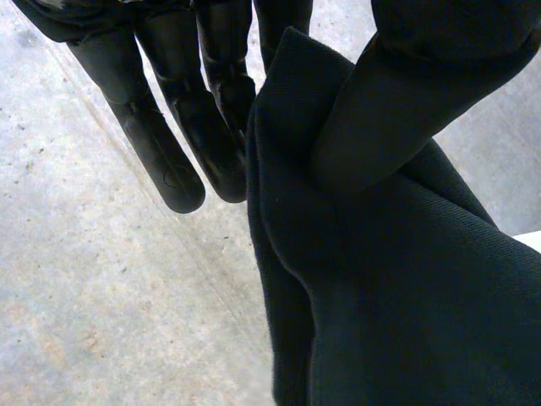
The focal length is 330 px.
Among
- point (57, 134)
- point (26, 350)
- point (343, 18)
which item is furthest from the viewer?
point (343, 18)

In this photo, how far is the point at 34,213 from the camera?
0.639 m

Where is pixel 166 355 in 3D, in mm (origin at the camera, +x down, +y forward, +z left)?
(292, 642, 203)

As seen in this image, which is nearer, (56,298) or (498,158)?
(56,298)

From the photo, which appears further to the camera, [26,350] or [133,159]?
[133,159]

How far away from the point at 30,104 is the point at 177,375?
24.98 inches

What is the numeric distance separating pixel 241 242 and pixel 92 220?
0.312m

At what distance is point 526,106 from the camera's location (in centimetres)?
124.8

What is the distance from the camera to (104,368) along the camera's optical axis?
0.604 m

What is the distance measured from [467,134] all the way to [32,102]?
122.8 cm

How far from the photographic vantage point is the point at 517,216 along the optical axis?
1070mm

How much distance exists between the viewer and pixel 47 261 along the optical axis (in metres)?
0.624

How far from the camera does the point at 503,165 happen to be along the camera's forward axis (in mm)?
1114

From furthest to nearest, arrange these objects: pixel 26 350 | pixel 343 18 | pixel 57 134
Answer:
pixel 343 18
pixel 57 134
pixel 26 350

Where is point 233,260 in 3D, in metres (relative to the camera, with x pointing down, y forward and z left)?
(0.120, 0.738, 0.083)

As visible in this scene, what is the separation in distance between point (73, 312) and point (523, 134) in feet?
4.881

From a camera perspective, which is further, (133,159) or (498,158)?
(498,158)

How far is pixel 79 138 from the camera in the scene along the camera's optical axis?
704 millimetres

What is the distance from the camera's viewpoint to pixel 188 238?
0.720 meters

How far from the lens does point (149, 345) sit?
0.638m

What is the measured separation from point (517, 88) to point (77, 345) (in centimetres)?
162.3

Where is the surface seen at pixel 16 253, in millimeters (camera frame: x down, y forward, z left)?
(88, 611, 474)

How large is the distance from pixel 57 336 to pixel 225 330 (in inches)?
12.13
